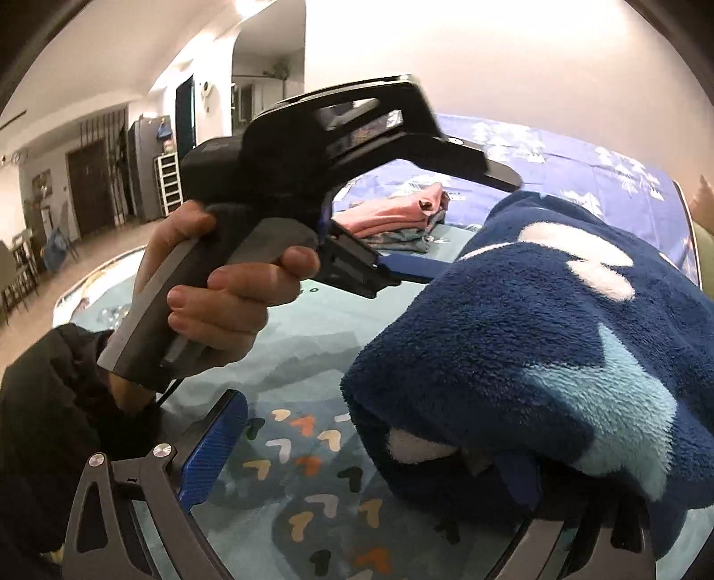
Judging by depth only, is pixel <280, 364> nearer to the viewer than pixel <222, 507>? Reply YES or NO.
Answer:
NO
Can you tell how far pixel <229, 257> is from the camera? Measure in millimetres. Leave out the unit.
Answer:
107
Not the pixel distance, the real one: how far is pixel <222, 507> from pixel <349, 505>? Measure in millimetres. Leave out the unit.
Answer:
65
